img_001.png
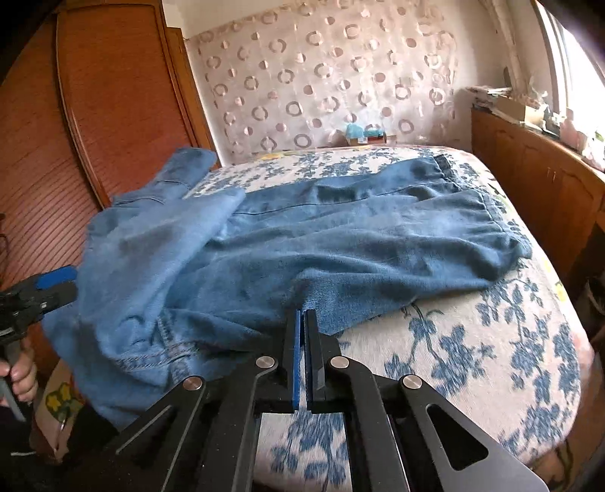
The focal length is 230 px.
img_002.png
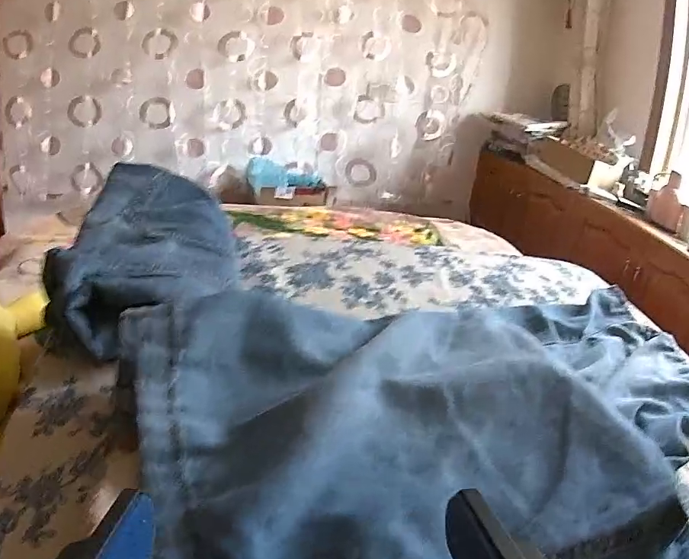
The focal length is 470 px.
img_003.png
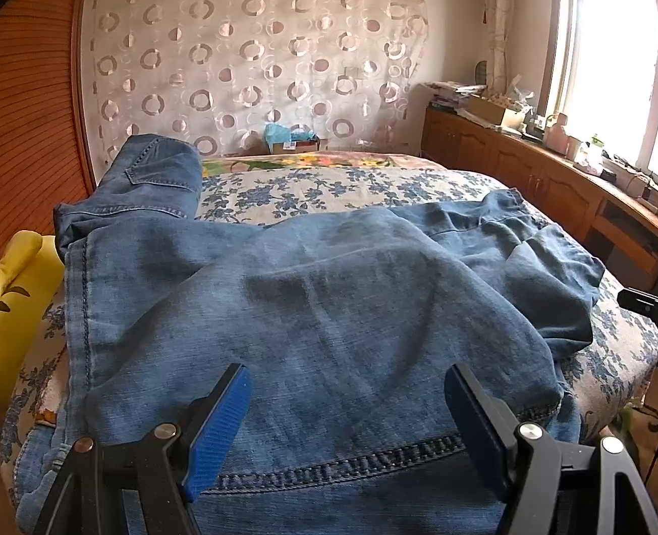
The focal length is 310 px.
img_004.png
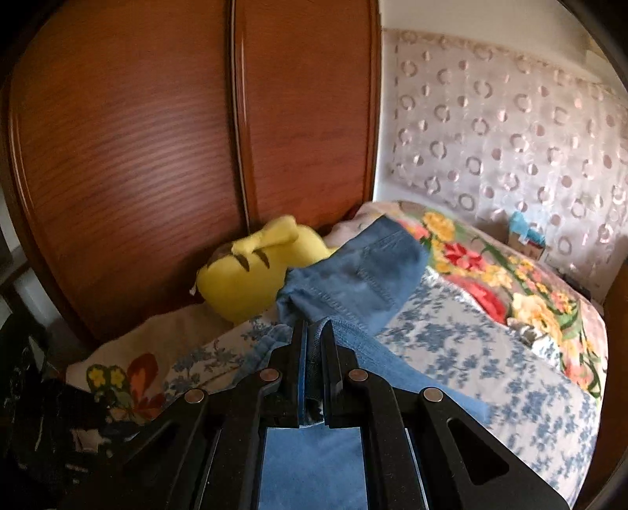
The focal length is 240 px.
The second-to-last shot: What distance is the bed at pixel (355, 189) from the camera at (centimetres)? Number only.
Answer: 42.5
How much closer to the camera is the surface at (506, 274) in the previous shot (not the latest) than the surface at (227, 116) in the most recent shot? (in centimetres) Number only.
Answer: 31.0
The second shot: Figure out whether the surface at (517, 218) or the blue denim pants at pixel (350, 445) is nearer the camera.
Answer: blue denim pants at pixel (350, 445)
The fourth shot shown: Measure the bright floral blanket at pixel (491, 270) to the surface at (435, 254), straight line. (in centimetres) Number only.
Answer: 31.1
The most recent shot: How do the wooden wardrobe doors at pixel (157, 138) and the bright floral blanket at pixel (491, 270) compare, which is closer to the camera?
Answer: wooden wardrobe doors
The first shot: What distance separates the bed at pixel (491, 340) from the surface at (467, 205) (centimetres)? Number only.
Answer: 16.3
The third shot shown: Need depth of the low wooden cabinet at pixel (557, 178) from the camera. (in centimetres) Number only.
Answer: 115.6
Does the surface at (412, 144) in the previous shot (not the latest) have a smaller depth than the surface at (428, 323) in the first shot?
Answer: No.
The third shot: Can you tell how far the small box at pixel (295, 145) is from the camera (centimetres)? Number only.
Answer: 174.4
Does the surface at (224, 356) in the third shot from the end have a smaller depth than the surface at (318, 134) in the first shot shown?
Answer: Yes.
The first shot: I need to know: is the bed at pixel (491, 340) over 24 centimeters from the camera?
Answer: No.
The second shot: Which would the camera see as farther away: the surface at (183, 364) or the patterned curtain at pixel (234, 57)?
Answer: patterned curtain at pixel (234, 57)
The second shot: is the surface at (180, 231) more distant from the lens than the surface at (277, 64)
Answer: No.
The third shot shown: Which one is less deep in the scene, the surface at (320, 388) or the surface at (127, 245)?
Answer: surface at (320, 388)
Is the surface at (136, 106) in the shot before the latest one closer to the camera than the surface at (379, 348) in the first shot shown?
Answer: No.
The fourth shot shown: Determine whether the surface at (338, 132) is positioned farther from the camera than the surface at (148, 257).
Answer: Yes.
